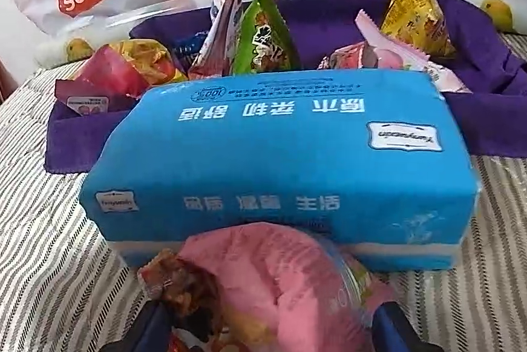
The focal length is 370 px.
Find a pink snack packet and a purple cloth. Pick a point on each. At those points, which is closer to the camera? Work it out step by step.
Pink snack packet: at (296, 298), depth ≈ 9.9 cm
Purple cloth: at (511, 117), depth ≈ 17.8 cm
Depths: 9.9 < 17.8
Closer to the camera: pink snack packet
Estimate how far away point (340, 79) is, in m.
0.160
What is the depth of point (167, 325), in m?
0.105
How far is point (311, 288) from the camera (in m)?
0.100
